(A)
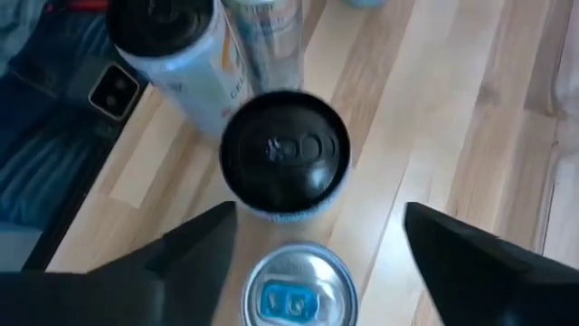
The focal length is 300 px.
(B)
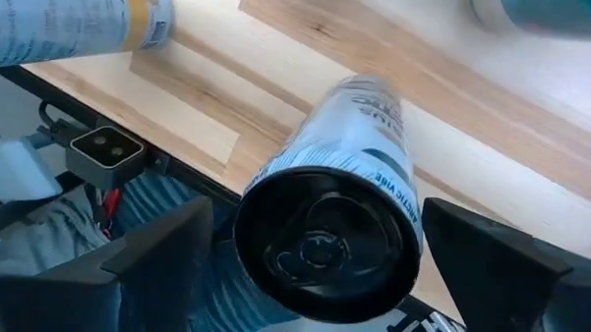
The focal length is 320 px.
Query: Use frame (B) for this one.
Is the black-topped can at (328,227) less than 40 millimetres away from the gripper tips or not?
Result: Yep.
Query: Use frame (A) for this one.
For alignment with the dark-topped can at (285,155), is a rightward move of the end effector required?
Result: Nope.
